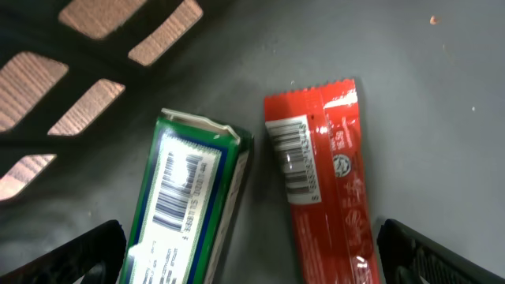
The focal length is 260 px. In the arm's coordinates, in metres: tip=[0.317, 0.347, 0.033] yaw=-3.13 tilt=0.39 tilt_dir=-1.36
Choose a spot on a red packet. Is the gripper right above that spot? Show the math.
Red packet: pixel (311, 114)
Spot straight below the gripper: (253, 220)
Gap right in the picture ≈ 0.023 m
Gap up in the picture ≈ 0.045 m
Picture right, in the arm's axes = (cos(yaw), sin(yaw)) = (cos(-3.13), sin(-3.13)) = (-1.000, -0.012)
Picture up, in the arm's axes = (-sin(yaw), cos(yaw)) = (0.012, -1.000)
Move = gap right × picture right + gap up × picture up = 0.023 × (-1.000, -0.012) + 0.045 × (0.012, -1.000) = (-0.022, -0.045) m
Goal = tip + move = (0.317, 0.347) + (-0.022, -0.045) = (0.295, 0.302) m
Length of the move = √((-0.022)² + (-0.045)²) = 0.050 m
Lined up (within 0.02 m)? 0.050 ≥ 0.02, so no
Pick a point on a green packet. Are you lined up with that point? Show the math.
Green packet: pixel (199, 161)
Spot straight below the gripper: (253, 220)
Gap right in the picture ≈ -0.014 m
Gap up in the picture ≈ 0.029 m
Picture right, in the arm's axes = (cos(yaw), sin(yaw)) = (cos(-3.13), sin(-3.13)) = (-1.000, -0.012)
Picture up, in the arm's axes = (-sin(yaw), cos(yaw)) = (0.012, -1.000)
Move = gap right × picture right + gap up × picture up = -0.014 × (-1.000, -0.012) + 0.029 × (0.012, -1.000) = (0.014, -0.029) m
Goal = tip + move = (0.317, 0.347) + (0.014, -0.029) = (0.331, 0.318) m
Length of the move = √(0.014² + (-0.029)²) = 0.032 m
Lined up (within 0.02 m)? 0.032 ≥ 0.02, so no
